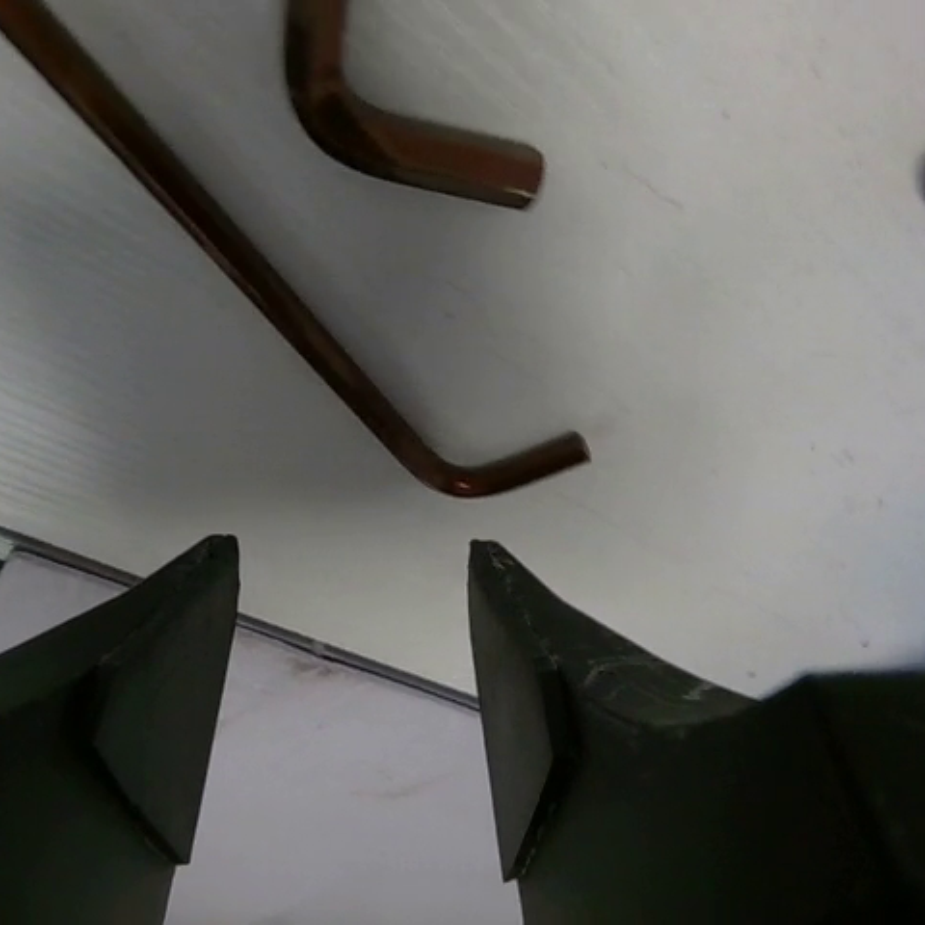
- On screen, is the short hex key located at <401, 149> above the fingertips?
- yes
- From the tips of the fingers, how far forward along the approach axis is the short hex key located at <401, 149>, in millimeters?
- 25 millimeters
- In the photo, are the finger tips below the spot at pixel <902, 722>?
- no
